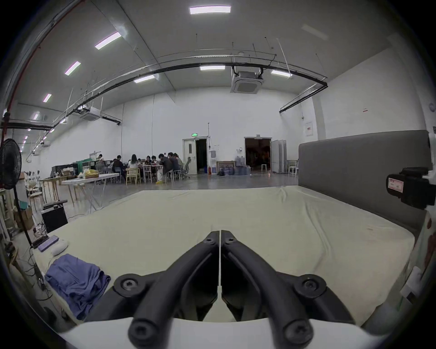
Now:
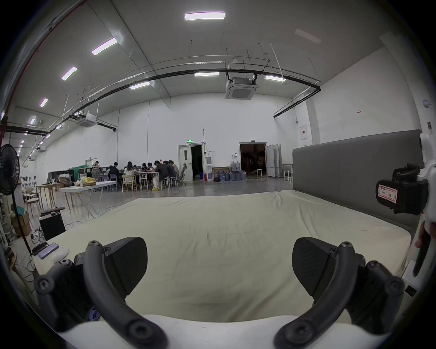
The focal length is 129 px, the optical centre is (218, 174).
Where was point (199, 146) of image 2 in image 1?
[204, 139]
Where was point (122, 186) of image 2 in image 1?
[125, 179]
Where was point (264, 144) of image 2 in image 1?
[269, 139]
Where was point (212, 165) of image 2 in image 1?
[217, 159]
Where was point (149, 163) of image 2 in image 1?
[153, 157]
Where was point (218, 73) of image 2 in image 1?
[223, 67]
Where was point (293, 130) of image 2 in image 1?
[298, 126]
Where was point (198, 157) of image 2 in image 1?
[202, 151]
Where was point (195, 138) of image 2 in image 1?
[200, 131]
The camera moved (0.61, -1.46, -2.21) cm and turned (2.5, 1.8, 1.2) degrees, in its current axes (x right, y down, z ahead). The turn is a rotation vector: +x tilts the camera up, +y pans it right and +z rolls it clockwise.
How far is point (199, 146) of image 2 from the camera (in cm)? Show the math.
Match in image 1: (204, 139)
Lens distortion: small
Corrected for the turn = (204, 139) rotated by (-2.5, -1.8, -1.2) degrees = (199, 145)
Parallax in y = 145 − 146 = -1 px, too small to triangulate
Estimated depth ≈ 733.6 cm
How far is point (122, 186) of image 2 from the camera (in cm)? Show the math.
Match in image 1: (125, 179)
Lens distortion: too large to triangulate
Estimated depth ≈ 479.9 cm
